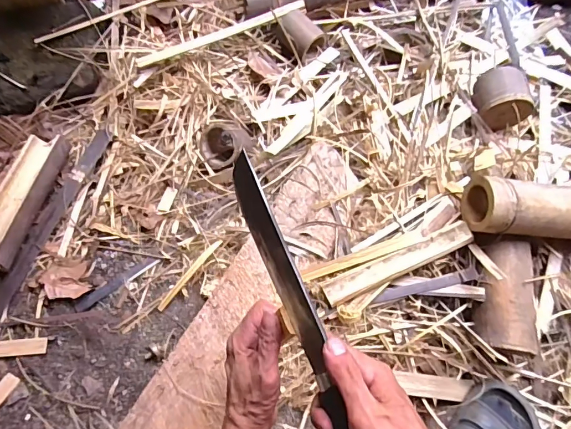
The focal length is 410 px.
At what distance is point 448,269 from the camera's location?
0.637m

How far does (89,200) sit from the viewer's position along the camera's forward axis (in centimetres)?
70.1

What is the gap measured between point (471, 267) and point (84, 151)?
686mm

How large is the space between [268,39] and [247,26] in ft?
0.158

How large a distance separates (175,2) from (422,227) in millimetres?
688

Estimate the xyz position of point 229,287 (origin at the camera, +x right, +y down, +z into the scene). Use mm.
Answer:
(-81, 105, 598)

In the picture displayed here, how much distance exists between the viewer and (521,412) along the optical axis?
56.8 cm

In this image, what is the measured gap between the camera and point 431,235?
1.977 feet

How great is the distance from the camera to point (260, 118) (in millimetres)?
746

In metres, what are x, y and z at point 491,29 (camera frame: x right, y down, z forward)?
(0.412, -0.369, 0.818)

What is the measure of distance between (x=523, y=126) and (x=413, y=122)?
0.213 m

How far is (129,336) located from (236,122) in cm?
39.4

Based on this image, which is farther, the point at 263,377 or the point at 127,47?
the point at 127,47

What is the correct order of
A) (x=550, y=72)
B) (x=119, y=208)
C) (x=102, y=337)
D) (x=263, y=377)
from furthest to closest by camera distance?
(x=550, y=72) > (x=119, y=208) > (x=102, y=337) > (x=263, y=377)

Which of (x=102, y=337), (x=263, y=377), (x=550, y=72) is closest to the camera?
(x=263, y=377)

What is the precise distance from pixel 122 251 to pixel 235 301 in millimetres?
213

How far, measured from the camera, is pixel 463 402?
0.594 metres

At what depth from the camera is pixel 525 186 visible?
58.2 centimetres

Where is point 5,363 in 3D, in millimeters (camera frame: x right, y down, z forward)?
(-409, 217, 609)

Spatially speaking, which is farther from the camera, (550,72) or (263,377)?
(550,72)

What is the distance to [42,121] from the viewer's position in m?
0.755

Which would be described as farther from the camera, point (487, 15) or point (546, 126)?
point (487, 15)

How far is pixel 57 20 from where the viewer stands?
0.782m
